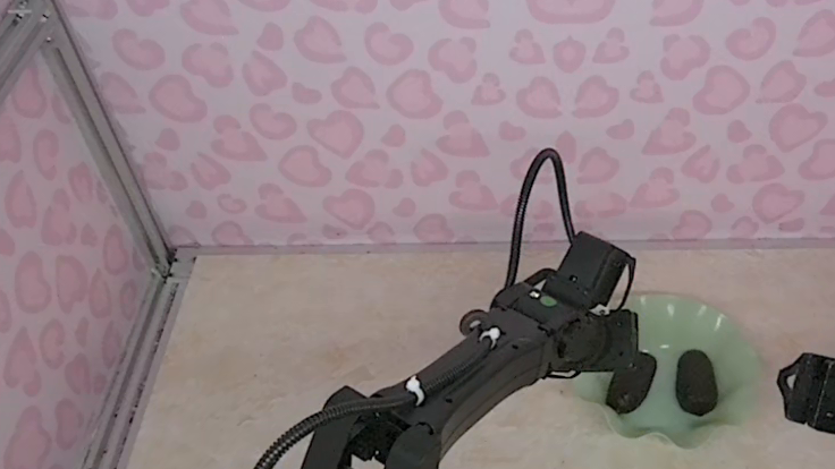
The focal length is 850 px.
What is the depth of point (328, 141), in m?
1.133
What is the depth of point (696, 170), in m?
1.175
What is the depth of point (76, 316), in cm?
107.5
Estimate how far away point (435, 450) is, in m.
0.591
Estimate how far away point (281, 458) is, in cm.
53.1
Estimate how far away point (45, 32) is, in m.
0.941
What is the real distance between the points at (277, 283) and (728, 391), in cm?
63.7
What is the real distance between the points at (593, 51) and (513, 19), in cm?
10.6
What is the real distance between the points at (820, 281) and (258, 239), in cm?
82.1
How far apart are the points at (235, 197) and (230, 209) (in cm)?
2.3
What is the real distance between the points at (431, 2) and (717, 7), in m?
0.334
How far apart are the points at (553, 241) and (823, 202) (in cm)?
39.1
